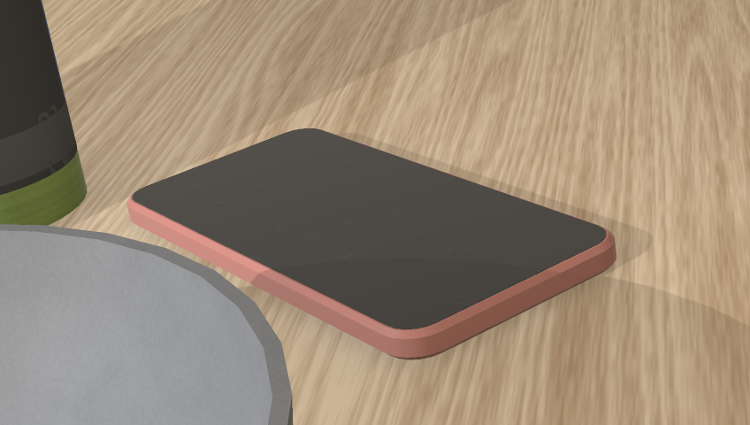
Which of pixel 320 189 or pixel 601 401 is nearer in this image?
pixel 601 401

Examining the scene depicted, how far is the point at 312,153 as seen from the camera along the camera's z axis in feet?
1.61

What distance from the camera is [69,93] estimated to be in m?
0.62

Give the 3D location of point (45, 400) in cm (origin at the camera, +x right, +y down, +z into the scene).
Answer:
(-6.7, 3.8, 31.3)

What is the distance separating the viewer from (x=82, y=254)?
0.31 meters

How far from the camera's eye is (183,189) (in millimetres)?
478

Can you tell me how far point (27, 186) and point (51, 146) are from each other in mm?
15

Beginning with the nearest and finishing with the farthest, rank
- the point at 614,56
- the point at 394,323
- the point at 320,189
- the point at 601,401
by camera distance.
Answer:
1. the point at 601,401
2. the point at 394,323
3. the point at 320,189
4. the point at 614,56

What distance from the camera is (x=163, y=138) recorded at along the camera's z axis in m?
0.55

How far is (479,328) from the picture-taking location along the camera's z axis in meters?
0.38

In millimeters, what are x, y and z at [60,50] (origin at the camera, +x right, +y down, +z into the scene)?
(-138, -71, 680)

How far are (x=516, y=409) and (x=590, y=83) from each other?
0.21 meters

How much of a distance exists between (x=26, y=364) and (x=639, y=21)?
0.34 m

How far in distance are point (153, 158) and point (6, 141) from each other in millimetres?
69

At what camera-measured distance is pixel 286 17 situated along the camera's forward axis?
675 mm

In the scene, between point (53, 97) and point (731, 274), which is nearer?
point (731, 274)

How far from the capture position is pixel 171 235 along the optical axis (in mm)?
456

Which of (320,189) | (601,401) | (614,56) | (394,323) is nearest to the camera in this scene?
(601,401)

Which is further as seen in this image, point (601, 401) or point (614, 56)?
point (614, 56)

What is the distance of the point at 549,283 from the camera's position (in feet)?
1.27

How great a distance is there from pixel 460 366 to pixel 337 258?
6.0cm

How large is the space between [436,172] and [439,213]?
0.03 metres

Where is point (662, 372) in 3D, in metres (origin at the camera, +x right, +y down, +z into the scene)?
(0.065, 0.036, 0.349)
